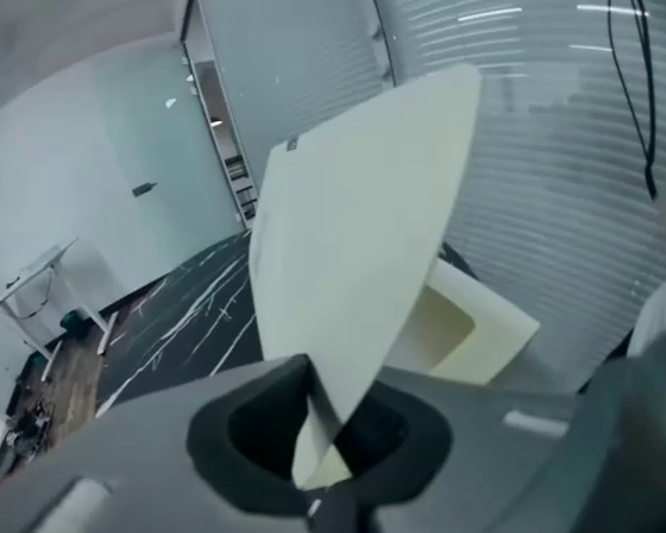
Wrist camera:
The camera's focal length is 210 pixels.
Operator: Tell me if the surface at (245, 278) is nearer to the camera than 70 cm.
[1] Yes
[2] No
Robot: 1
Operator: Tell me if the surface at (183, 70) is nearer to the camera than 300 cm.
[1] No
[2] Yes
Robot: 2
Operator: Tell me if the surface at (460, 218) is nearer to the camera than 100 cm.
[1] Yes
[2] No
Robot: 1
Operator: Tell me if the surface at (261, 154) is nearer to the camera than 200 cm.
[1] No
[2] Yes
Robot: 2
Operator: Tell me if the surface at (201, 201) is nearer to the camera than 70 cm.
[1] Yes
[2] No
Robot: 2
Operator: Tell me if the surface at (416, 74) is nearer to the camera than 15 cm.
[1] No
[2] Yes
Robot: 1
